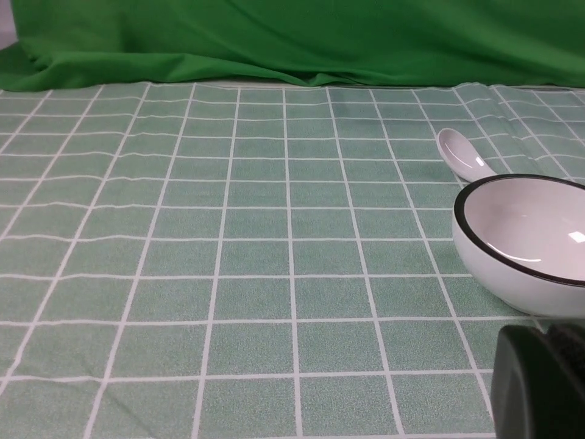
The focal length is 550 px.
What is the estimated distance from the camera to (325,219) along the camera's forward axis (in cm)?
40.8

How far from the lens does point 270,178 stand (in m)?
0.46

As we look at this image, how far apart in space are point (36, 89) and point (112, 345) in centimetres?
38.4

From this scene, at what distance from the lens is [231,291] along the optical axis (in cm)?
34.4

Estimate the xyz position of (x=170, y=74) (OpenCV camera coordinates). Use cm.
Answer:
(-13.2, -15.8, 61.5)

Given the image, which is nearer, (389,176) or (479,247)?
(479,247)

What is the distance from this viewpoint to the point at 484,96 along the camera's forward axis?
23.71 inches

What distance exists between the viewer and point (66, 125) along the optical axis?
1.711 feet

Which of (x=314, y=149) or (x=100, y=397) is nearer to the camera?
(x=100, y=397)

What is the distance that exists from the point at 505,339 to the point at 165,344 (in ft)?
0.77

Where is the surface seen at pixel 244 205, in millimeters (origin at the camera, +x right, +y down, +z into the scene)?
(-37, -11, 422)

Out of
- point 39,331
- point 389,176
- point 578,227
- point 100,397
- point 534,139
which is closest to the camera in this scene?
point 100,397

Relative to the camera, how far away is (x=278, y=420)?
26.9 centimetres

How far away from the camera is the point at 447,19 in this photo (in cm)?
60.5

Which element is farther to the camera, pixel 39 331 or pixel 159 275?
pixel 159 275

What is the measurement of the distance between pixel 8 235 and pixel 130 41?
1.083 feet

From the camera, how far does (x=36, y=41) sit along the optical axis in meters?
0.64

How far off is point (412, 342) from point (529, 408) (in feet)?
0.75

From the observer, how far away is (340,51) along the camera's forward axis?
62.8cm

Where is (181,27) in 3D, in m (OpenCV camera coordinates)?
(-0.123, -0.213, 0.626)

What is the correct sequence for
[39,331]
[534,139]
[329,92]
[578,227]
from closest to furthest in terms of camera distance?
1. [39,331]
2. [578,227]
3. [534,139]
4. [329,92]

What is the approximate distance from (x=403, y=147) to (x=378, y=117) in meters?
0.07

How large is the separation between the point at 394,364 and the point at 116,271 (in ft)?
0.60
